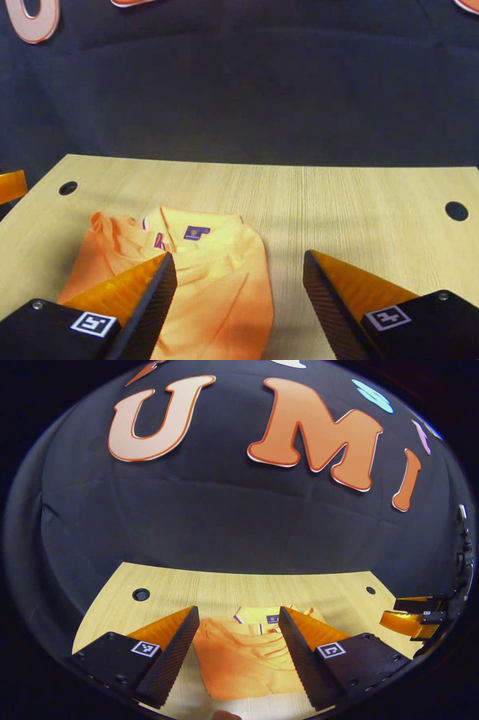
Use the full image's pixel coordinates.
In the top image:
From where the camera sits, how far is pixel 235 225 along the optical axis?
1.263ft

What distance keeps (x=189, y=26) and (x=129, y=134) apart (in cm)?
30.8

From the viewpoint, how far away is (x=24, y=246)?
34.8cm

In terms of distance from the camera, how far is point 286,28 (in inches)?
11.16

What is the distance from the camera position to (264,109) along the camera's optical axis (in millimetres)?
404

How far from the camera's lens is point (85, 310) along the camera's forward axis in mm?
81

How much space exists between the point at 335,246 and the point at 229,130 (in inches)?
11.24

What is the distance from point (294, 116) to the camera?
40.5cm

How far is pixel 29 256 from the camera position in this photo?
1.091 feet

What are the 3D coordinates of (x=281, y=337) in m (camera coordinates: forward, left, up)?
(0.246, -0.049, -0.209)

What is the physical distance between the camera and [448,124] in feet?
1.113

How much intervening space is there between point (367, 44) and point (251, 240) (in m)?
0.354

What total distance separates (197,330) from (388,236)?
29.9cm

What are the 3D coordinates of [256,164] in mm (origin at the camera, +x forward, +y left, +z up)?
(518, -33, 34)

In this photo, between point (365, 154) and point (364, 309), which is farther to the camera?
point (365, 154)

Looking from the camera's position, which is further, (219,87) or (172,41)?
(219,87)

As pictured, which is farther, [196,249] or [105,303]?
[196,249]
